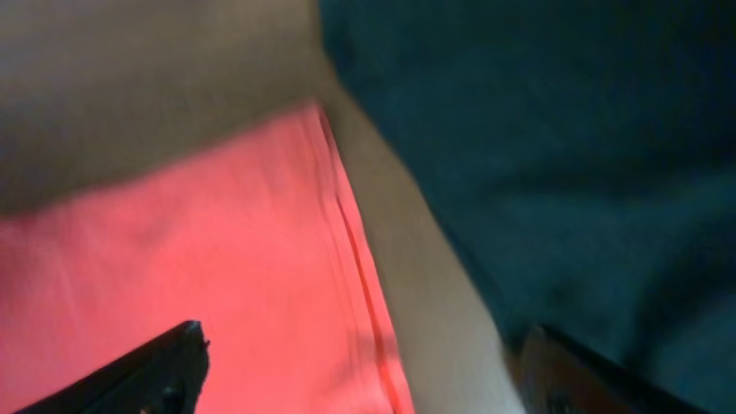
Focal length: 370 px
Would the black garment near <550, 105> have to move leftward in the picture to reach its centre?
yes
If a hook dragged the red cloth near <221, 243> horizontally until it reached the nearer side edge of the picture, would it move right or left?
left
Swinging the camera left or right would put the black garment near <550, 105> farther from the centre of view. Which is it?
left
